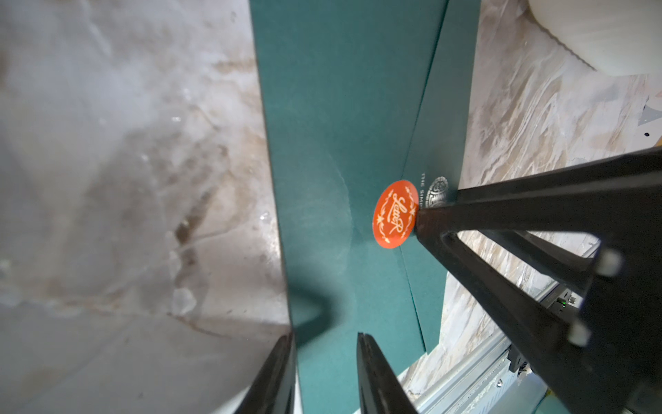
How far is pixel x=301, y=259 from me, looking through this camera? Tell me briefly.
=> It's about 8.8 centimeters away.
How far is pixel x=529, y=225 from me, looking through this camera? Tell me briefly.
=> It's about 7.3 centimeters away.
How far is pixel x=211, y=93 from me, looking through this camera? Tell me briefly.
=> It's about 6.1 centimeters away.
